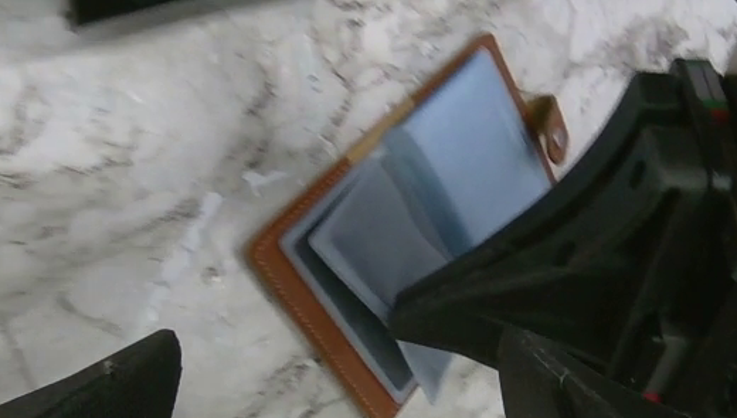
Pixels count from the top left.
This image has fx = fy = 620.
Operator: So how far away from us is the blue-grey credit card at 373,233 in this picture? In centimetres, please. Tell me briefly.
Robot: 25.4 cm from the camera.
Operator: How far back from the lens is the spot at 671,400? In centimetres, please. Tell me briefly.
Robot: Close to 17.9 cm.
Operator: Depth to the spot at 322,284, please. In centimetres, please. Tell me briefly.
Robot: About 24.2 cm.
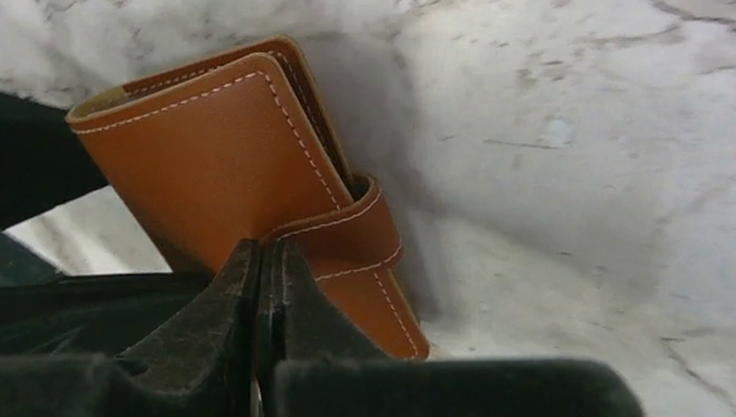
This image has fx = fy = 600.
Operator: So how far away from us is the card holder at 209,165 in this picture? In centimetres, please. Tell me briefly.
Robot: 14.2 cm from the camera.
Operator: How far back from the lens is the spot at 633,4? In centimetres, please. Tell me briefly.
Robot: Close to 12.3 cm.
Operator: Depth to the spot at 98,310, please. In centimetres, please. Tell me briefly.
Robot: About 14.1 cm.
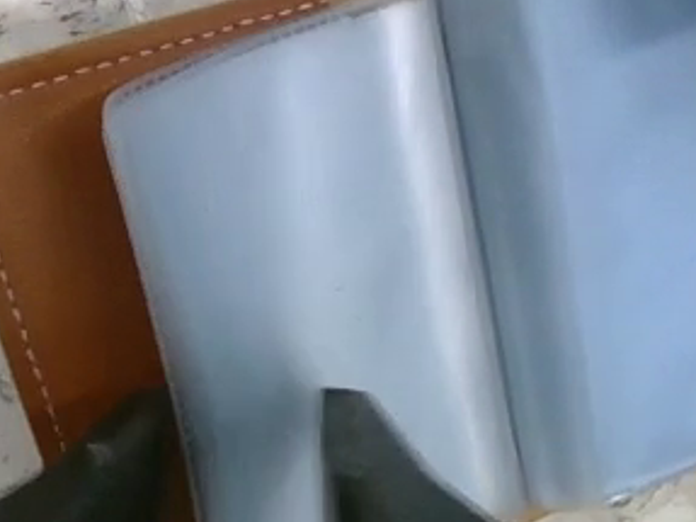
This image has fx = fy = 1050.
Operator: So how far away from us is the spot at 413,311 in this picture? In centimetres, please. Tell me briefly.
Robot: 16.4 cm from the camera.
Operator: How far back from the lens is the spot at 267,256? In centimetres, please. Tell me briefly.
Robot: Close to 14.7 cm.
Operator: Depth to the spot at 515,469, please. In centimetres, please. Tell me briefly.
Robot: About 18.4 cm.
